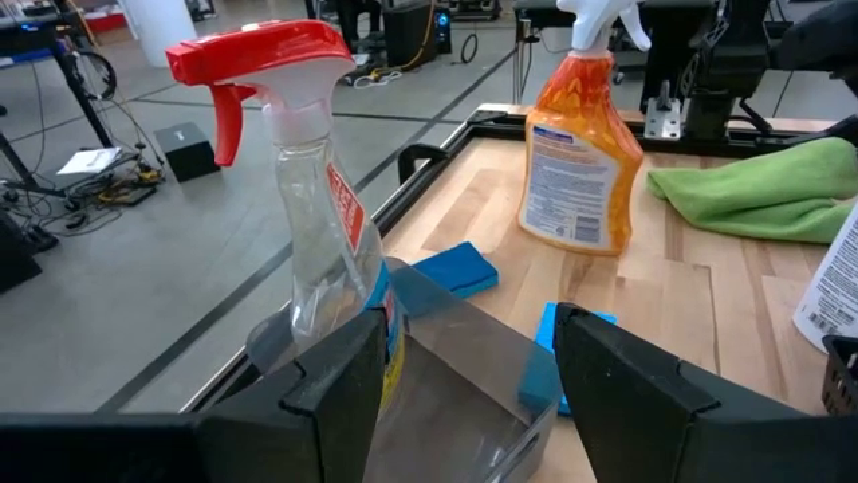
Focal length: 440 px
Is the white trigger at (594,23) to the left or right of the red trigger at (229,124) in the image? right
In the image, should the white trigger at (594,23) move up or down to reach the red trigger at (229,124)? down
Versus the red trigger at (229,124), is the white trigger at (594,23) closer or farther in camera depth? farther
